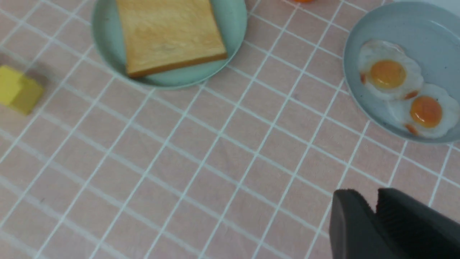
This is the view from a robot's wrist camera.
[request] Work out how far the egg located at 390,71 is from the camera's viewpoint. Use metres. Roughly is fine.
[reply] That's 0.40 metres.
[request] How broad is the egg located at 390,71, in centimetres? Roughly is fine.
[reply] Something like 9 centimetres.
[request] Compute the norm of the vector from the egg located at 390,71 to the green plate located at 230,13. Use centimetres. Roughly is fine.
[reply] The distance is about 21 centimetres.
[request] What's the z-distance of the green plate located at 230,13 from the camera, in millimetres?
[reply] Somewhere near 432 millimetres.
